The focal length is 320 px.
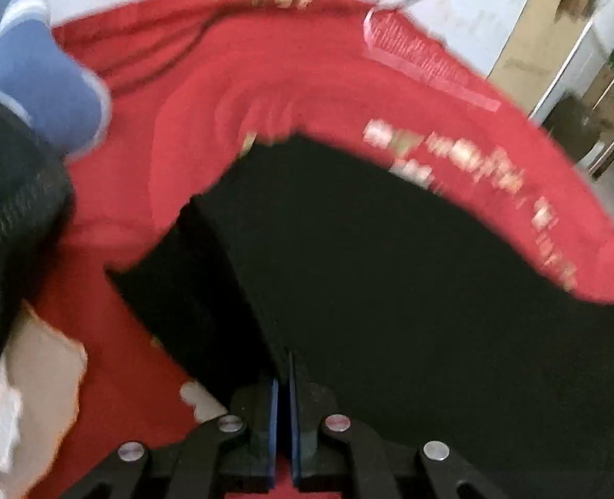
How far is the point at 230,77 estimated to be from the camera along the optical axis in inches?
8.64

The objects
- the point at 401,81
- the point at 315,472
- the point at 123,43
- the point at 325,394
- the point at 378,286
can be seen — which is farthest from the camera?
the point at 401,81

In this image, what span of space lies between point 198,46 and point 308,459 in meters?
0.304

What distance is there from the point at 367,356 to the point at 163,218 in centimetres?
12.0

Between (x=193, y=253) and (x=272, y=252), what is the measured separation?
3.5cm

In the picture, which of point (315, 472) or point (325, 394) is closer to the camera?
point (315, 472)

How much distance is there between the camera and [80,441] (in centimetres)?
9.1

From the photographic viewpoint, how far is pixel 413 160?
21.5 centimetres

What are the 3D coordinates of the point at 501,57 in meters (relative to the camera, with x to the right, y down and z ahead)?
(0.575, -0.566, 0.679)

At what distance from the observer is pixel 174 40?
0.231 metres

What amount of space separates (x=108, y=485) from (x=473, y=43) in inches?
34.27

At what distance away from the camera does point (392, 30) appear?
1.102 feet

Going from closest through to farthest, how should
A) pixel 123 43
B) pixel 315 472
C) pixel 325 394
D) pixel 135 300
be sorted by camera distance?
1. pixel 315 472
2. pixel 325 394
3. pixel 135 300
4. pixel 123 43

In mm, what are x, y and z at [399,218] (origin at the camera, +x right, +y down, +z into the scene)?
(51, -17, 170)

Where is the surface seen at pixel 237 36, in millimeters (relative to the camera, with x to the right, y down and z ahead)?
(-61, -206, 251)

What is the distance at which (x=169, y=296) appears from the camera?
0.123 metres

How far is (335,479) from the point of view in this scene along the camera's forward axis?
0.193 feet

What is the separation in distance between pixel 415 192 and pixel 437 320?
0.080 metres

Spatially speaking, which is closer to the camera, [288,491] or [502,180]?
[288,491]

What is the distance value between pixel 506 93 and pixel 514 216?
105.8 cm

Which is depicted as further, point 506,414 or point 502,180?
point 502,180

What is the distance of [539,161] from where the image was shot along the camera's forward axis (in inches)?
11.01

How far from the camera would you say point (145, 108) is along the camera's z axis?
0.193 m
